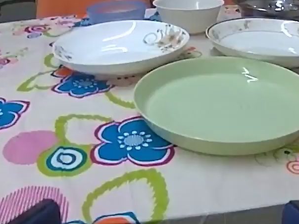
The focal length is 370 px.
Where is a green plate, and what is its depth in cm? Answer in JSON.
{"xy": [228, 105], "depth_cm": 37.8}
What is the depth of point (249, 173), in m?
0.279
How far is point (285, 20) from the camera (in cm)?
57.3
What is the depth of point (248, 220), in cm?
25.2
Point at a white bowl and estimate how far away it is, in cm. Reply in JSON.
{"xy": [188, 11], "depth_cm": 54.3}
